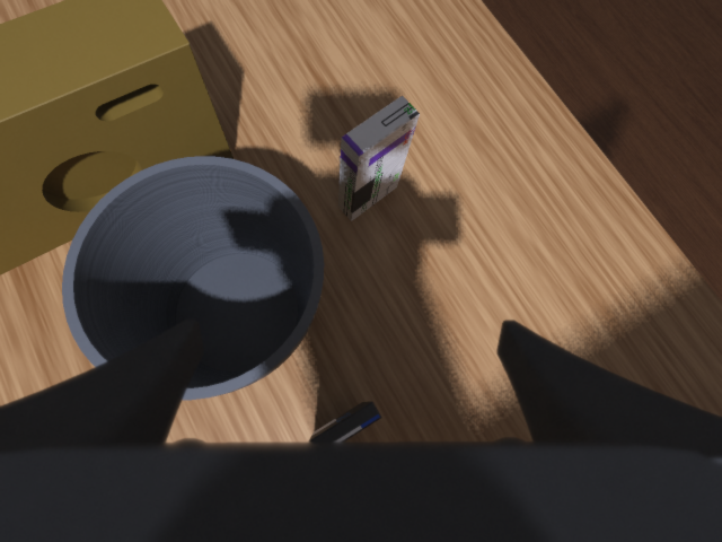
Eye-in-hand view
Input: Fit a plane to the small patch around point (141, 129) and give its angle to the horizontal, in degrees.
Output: 90 degrees
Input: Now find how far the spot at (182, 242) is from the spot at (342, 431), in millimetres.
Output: 140 millimeters
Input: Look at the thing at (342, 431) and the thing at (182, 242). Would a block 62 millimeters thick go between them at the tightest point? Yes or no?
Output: No
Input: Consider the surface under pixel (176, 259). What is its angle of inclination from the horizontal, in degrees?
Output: 80 degrees
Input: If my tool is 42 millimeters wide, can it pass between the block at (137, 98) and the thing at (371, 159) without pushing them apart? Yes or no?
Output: Yes
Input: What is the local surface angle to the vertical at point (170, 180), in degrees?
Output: 4 degrees
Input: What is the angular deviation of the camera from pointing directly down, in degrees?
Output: 18 degrees
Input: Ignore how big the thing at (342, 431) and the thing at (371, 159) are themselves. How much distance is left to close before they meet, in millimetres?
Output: 119 millimeters
